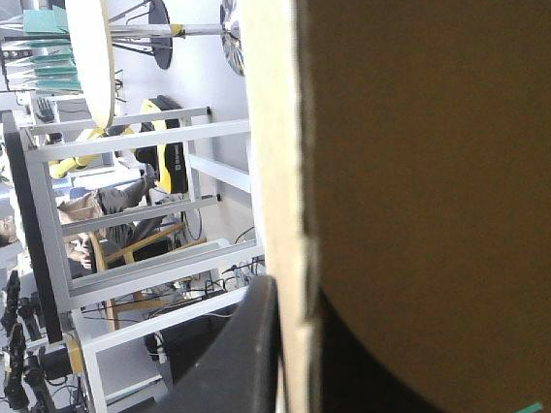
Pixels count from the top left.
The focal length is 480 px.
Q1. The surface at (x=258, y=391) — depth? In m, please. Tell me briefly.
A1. 0.071 m or so.

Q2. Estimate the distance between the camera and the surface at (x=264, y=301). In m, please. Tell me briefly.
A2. Around 0.101 m.

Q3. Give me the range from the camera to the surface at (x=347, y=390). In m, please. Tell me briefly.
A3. It's about 0.071 m away.

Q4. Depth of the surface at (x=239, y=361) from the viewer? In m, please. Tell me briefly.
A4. The surface at (x=239, y=361) sits about 0.080 m away.

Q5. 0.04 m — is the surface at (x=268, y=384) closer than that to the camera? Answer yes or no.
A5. no

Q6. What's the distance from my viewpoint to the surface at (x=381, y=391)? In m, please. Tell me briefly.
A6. I'd estimate 0.071 m.

